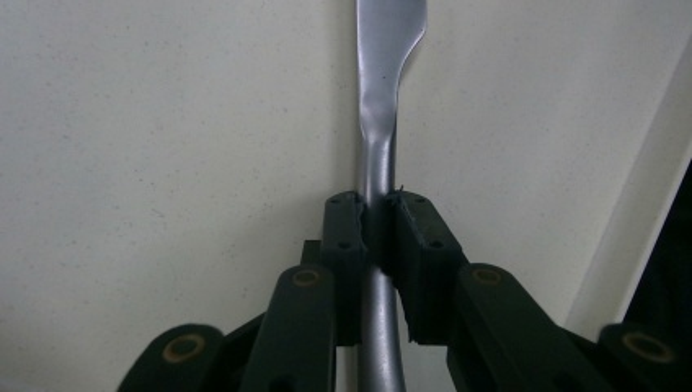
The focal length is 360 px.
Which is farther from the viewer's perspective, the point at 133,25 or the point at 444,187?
the point at 444,187

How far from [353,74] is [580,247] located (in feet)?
0.36

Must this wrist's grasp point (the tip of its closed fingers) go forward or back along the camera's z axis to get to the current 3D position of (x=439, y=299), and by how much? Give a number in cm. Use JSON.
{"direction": "back", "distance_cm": 3.9}

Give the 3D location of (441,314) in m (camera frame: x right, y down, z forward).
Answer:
(0.020, 0.025, 0.076)

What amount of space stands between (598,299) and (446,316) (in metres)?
0.09

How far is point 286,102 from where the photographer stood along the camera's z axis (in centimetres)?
10.8

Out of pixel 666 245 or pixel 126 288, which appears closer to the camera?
pixel 126 288

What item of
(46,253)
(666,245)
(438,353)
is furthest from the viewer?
(666,245)

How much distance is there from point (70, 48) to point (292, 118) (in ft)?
0.20

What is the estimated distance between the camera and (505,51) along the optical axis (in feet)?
0.42

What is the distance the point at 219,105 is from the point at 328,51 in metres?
0.04

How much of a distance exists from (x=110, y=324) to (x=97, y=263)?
0.056 feet

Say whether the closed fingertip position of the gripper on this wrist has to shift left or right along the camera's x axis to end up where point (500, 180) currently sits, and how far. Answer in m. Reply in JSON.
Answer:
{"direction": "right", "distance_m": 0.046}

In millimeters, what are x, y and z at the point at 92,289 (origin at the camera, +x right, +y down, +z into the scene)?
(-69, 25, 95)

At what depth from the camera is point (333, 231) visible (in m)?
0.08

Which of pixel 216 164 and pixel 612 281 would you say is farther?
pixel 612 281

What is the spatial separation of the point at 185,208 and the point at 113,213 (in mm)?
19

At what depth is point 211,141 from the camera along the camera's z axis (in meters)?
0.10

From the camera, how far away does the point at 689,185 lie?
156 mm

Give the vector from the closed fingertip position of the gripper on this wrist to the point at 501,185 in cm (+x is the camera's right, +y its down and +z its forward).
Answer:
(4.7, -1.1, 1.4)

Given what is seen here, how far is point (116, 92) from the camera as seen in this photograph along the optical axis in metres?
0.10

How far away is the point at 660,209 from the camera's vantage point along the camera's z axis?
0.13m

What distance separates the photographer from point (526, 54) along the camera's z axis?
129 millimetres

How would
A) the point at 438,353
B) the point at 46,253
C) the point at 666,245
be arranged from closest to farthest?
the point at 46,253 → the point at 438,353 → the point at 666,245

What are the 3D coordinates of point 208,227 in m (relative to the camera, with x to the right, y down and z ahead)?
(-0.040, 0.009, 0.103)

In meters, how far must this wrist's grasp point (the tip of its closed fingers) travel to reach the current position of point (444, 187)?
0.03

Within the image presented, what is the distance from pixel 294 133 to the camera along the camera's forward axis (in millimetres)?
109
